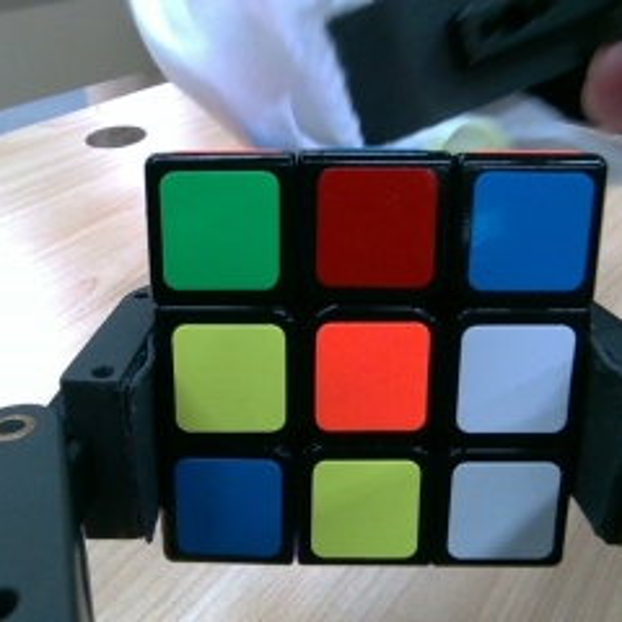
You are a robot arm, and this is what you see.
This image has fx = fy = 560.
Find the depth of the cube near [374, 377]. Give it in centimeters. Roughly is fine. 8cm.
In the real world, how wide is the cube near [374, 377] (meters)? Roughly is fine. 0.06m.
